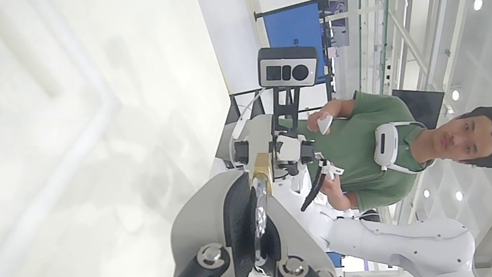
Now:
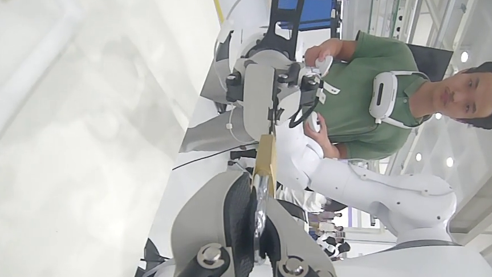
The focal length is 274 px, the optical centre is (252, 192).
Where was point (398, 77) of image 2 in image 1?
[397, 127]
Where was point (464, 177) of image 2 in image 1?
[477, 210]
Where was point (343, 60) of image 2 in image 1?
[343, 117]
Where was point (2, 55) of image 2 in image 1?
[50, 145]
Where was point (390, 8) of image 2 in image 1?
[378, 60]
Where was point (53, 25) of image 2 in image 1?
[92, 114]
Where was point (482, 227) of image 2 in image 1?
out of view
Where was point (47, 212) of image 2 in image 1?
out of view
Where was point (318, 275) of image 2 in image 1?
on the gripper
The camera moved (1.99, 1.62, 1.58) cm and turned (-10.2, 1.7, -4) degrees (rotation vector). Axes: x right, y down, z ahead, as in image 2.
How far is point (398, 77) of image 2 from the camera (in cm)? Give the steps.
Same point in image 1: (397, 127)
Lens distortion: small
Without the rotation = (397, 127) rotated by (10.2, -1.7, 4) degrees = (401, 85)
Shift in y = 85 − 77 = 8 px, too small to triangulate
Depth by eye ≈ 100.0 cm
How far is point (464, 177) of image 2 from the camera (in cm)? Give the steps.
Same point in image 1: (477, 210)
Lens distortion: too large to triangulate
Depth by eye ≈ 428.6 cm
